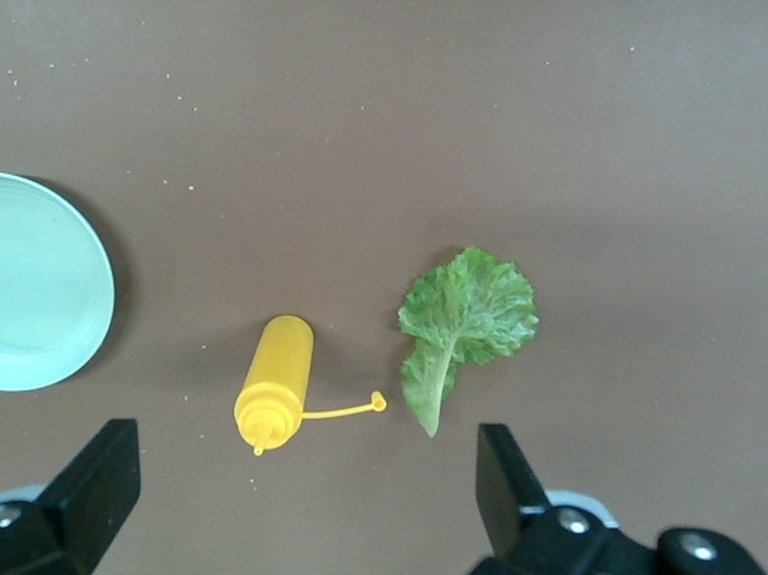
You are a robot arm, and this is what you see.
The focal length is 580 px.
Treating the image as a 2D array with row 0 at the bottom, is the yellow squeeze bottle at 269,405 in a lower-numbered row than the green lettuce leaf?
Yes
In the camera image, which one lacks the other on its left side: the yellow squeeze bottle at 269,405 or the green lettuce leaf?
The yellow squeeze bottle
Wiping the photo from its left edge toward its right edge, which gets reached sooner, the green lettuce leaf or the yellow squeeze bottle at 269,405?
The yellow squeeze bottle
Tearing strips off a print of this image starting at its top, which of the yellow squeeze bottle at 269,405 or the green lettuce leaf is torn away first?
The green lettuce leaf
